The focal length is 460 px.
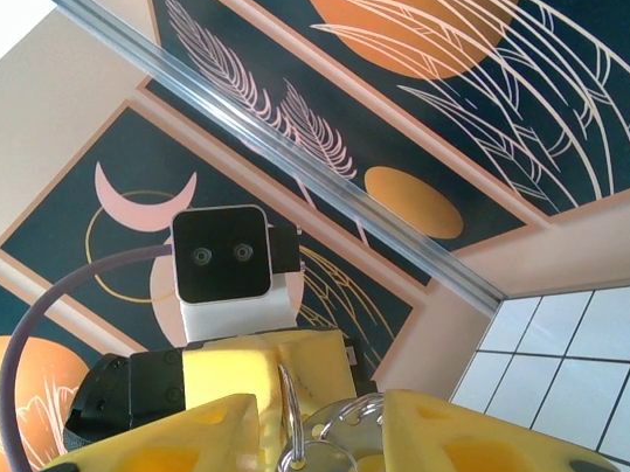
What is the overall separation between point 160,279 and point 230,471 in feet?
2.37

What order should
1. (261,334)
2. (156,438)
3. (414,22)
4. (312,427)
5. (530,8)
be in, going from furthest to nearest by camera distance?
(414,22)
(530,8)
(261,334)
(312,427)
(156,438)

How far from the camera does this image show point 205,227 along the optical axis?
19.7 cm

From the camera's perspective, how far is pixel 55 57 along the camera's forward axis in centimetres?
77.8

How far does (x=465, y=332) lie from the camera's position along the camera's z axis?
2.701ft

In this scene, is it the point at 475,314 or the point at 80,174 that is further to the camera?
the point at 475,314

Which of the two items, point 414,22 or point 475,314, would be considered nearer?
point 414,22

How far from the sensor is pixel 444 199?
2.204ft

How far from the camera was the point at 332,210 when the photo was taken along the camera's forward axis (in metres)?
0.82

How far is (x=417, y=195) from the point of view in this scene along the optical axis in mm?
707

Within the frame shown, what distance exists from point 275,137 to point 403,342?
42.1 centimetres

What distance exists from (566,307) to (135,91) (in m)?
0.76

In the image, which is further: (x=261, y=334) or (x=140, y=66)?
(x=140, y=66)

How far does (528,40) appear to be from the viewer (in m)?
0.39

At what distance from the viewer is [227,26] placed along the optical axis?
0.62 metres

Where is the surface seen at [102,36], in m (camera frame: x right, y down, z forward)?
(-0.368, -0.345, 0.795)

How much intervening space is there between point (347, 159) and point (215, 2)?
293 mm

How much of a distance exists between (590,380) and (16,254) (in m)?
0.80

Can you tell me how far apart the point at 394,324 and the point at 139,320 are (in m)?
0.42

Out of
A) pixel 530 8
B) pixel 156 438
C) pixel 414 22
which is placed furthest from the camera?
pixel 414 22

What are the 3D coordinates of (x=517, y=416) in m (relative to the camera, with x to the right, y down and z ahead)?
(0.251, 0.224, 0.567)

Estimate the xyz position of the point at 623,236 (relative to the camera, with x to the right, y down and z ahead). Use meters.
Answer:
(0.345, 0.001, 0.514)

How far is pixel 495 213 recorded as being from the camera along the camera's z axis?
625mm
